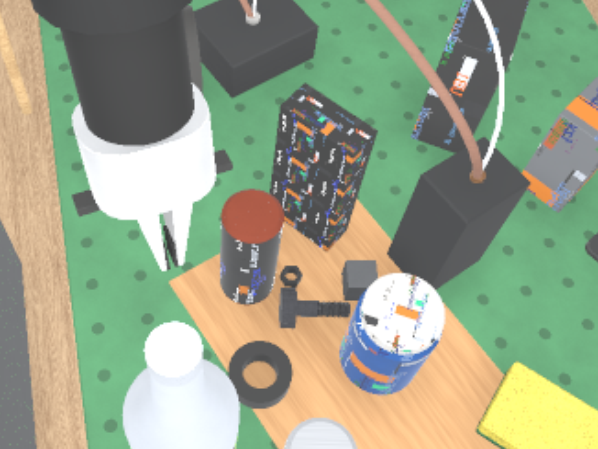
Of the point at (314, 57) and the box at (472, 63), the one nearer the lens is the box at (472, 63).
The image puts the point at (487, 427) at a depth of 66.9 cm.
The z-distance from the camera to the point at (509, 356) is 73.1 cm.
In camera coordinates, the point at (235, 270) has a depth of 66.6 cm.
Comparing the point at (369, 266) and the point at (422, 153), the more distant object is the point at (422, 153).
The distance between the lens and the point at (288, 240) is 77.0 cm.
